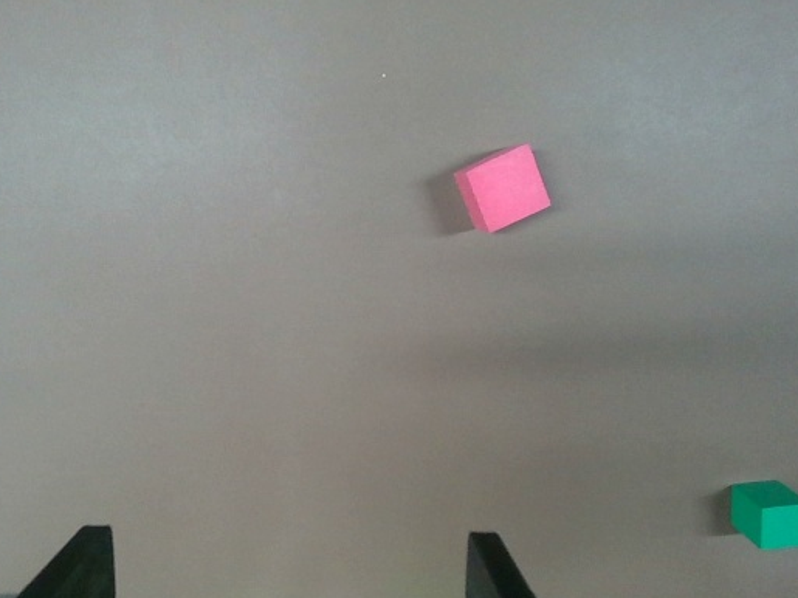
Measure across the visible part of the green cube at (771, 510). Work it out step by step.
Actual size ≈ 7.3 cm
Endpoints: (771, 481), (771, 549)
Apparent size = 549 - 481 = 68 px
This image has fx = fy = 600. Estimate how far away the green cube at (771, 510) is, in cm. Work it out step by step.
Depth = focal length × actual size / apparent size = 600 × 7.3 / 68 = 64.4 cm
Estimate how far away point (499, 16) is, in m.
0.547
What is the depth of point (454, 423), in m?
0.649
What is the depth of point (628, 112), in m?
0.565
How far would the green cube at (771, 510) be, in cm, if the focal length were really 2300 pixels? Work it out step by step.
Depth = focal length × actual size / apparent size = 2300 × 7.3 / 68 = 246.9 cm
